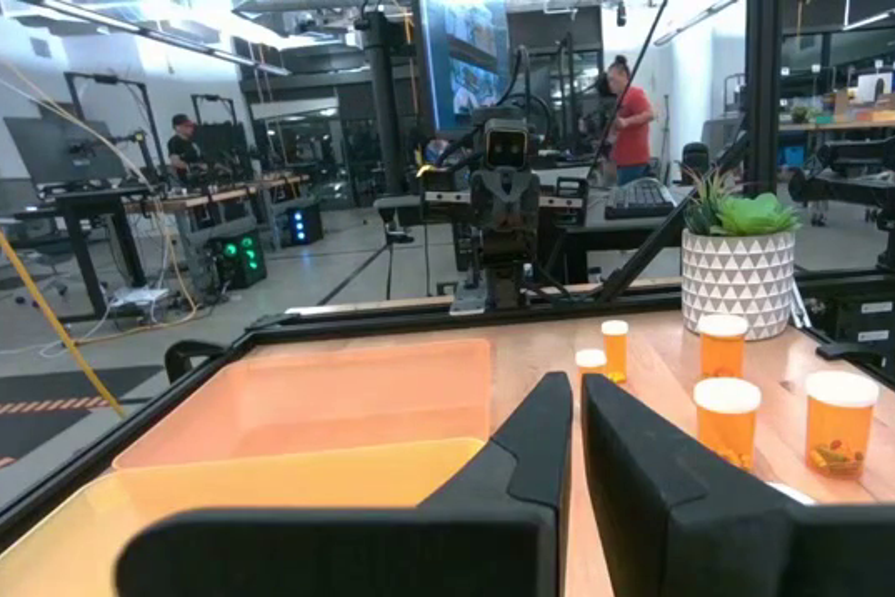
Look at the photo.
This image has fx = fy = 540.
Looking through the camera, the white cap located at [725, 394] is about 14.9 inches away.
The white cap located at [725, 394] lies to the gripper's right.
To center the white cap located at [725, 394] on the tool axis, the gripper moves 5.0 inches to the right and 5.2 inches down.
